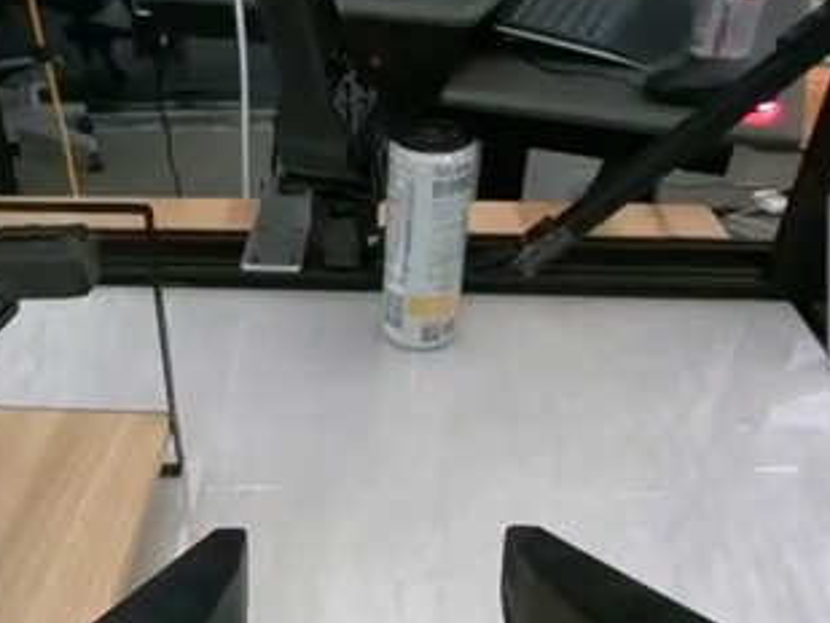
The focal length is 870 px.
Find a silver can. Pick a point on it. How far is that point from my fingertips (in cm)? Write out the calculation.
Where the fingertips would meet: at (370, 563), depth ≈ 11.0 cm
Silver can: at (433, 151), depth ≈ 55.2 cm
Forward = object depth - fingertip depth = 55.2 - 11.0 = 44.2 cm
Right of the fingertips ≈ 8.1 cm
Down from the fingertips ≈ -18.4 cm
Straight-line distance = √(forward² + right² + down²) = √(44.2² + 8.1² + (-18.4)²) = 48.6 cm
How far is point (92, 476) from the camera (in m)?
0.474
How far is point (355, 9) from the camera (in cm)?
90.5
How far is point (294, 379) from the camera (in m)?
0.610
